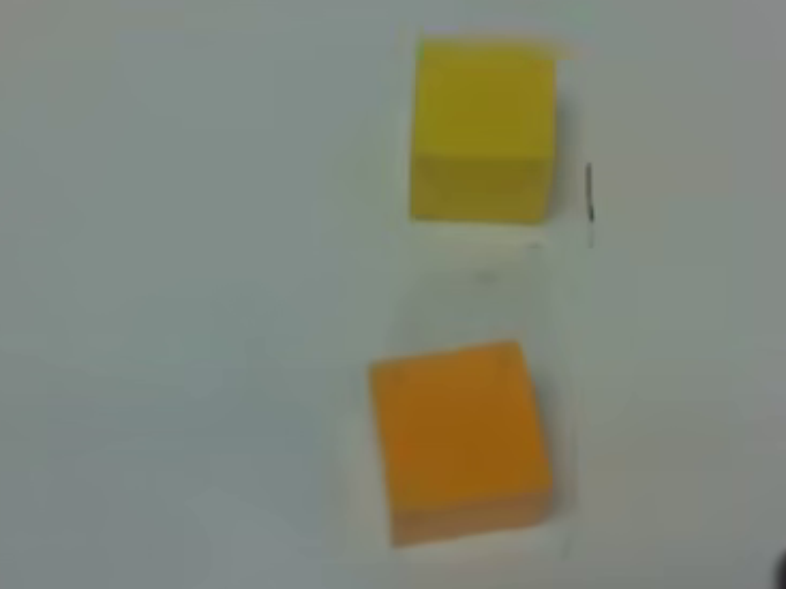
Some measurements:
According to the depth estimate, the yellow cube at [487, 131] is 36.5 centimeters from the camera.
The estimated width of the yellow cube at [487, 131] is 4.0 centimeters.
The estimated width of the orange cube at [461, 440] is 4.1 centimeters.
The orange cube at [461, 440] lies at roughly 32.5 centimeters from the camera.
